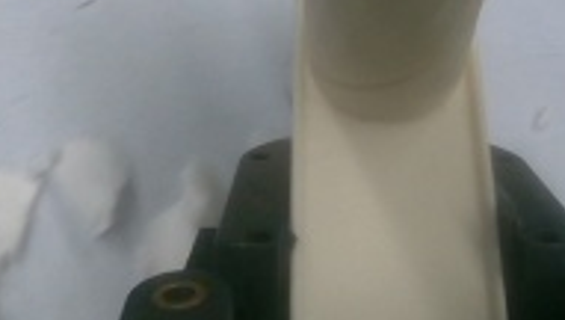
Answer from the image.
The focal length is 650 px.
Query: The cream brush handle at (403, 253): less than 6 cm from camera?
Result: no
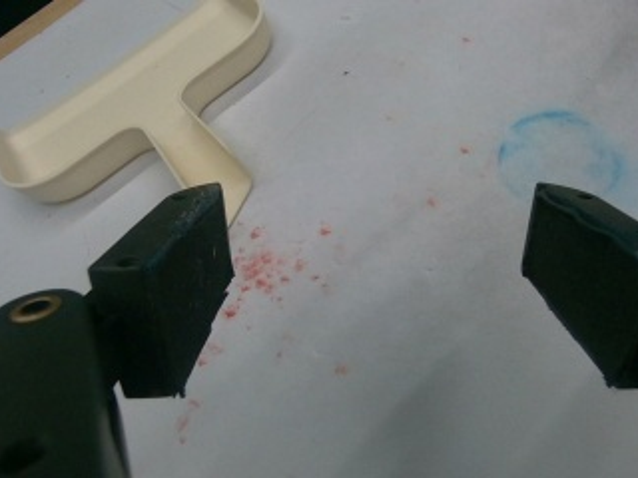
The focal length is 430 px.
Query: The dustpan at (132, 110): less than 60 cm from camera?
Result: yes
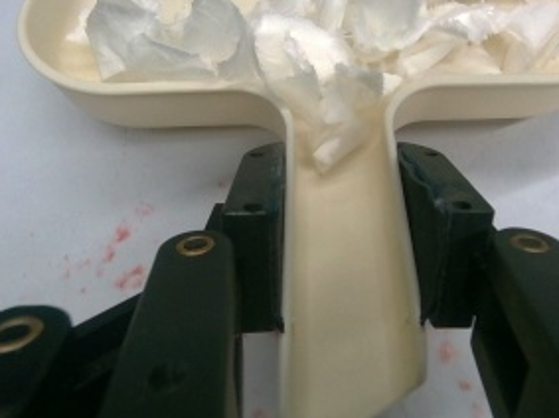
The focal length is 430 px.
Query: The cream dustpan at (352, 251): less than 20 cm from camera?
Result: yes
